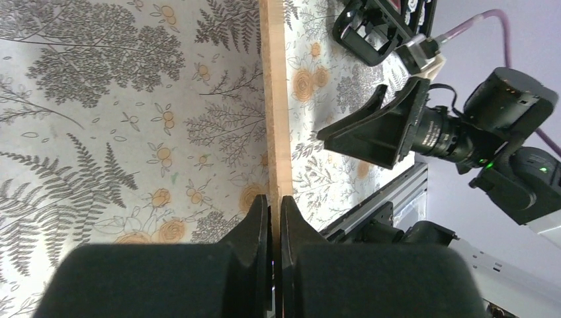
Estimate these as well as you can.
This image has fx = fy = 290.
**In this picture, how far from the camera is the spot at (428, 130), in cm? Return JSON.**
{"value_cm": 33.5}

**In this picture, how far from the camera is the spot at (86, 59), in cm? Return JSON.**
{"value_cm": 22.4}

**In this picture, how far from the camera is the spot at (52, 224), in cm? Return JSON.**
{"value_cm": 22.4}

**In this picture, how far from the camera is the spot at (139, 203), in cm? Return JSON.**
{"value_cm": 26.8}

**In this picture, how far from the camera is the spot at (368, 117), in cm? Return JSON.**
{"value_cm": 31.5}

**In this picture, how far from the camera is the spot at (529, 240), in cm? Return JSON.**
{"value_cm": 64.8}

